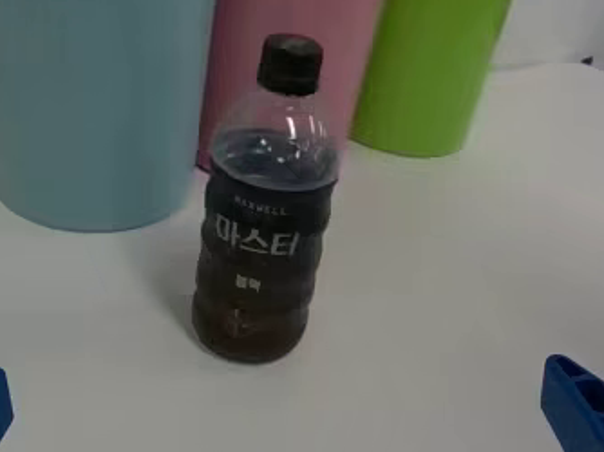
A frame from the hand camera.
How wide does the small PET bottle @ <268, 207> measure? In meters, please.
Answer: 0.066 meters
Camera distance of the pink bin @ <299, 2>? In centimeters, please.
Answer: 51.4 centimeters
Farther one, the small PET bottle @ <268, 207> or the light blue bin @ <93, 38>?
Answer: The light blue bin
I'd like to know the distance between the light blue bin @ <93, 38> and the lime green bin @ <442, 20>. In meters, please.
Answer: 0.321 meters
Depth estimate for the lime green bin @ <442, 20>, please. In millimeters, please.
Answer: 620 millimeters
